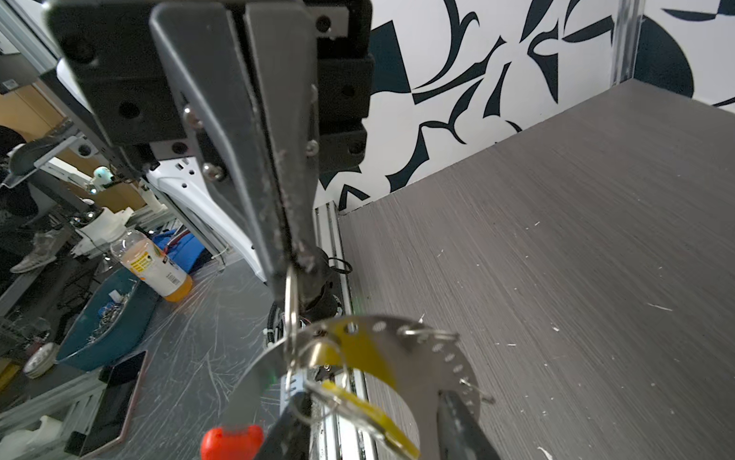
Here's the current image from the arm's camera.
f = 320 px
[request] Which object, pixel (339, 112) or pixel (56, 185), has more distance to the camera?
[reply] Pixel (56, 185).
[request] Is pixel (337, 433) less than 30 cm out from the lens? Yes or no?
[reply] No.
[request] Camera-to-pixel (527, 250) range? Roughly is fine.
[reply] 49 cm.
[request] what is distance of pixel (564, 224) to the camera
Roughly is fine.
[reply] 50 cm.
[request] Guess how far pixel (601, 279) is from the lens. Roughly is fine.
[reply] 42 cm.
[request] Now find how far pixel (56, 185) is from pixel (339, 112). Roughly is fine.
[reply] 127 cm.
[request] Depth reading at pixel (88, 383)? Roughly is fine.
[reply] 64 cm.
